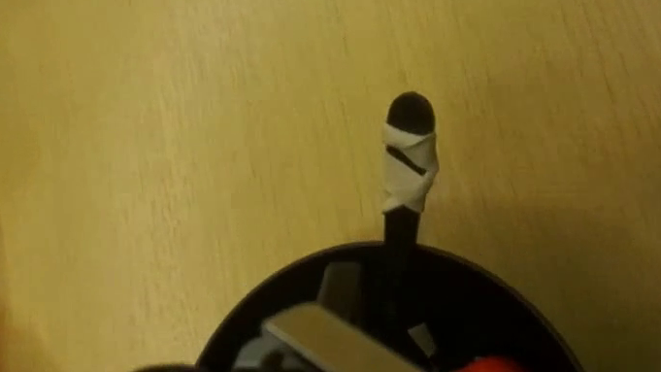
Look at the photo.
The pale wood desk at (204,30) is more remote from the camera than the black spoon at (402,223) by 0.164m.
Point (365,76) is more remote from the camera than point (639,281) by 0.079m.
From the lens, point (340,15) is about 0.376m away.
